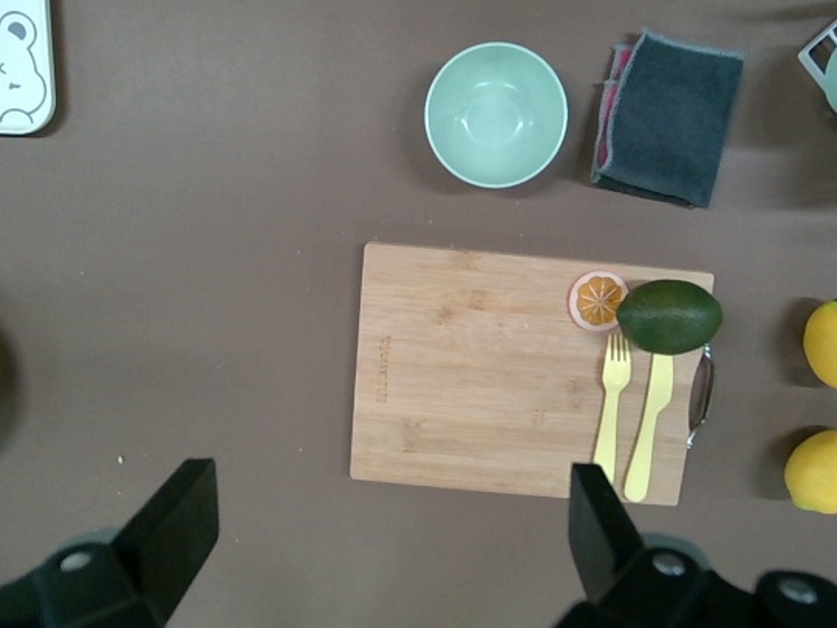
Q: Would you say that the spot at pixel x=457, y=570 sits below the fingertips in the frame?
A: Yes.
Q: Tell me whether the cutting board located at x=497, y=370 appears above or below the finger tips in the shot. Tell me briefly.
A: In the shot, the cutting board located at x=497, y=370 is above the finger tips.
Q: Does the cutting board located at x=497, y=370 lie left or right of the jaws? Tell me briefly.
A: Right, judging by the image.
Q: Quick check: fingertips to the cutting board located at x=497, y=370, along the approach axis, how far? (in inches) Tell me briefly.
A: About 15.9 inches, forward only.
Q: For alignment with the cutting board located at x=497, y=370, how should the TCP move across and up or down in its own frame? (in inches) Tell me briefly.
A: It's 2.8 inches right and 3.7 inches down.
